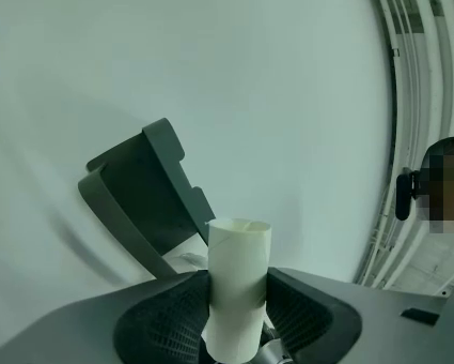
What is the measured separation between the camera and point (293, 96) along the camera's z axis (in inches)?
11.10

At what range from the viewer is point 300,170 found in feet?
1.14

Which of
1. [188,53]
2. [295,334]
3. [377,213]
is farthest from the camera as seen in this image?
[377,213]

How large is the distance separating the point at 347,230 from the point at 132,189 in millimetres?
901

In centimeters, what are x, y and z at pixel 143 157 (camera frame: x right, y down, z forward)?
(-9.9, -3.0, 18.1)

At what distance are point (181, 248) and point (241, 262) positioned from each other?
193mm

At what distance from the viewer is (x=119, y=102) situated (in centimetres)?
15.3

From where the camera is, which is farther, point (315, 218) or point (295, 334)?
point (315, 218)

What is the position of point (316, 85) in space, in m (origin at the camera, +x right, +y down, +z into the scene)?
(0.200, -0.223, 0.311)

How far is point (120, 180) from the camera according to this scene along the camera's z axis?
0.17 metres

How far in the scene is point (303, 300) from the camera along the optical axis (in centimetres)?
5.4

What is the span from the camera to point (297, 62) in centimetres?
26.8

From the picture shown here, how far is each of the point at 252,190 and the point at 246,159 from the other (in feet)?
0.19

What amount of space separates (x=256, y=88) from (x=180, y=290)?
27.3 centimetres

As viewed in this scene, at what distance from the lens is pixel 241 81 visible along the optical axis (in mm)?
221

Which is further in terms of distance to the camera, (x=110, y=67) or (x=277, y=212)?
(x=277, y=212)

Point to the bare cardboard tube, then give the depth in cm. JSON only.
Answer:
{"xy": [239, 259], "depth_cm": 7.8}

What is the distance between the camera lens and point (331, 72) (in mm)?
332
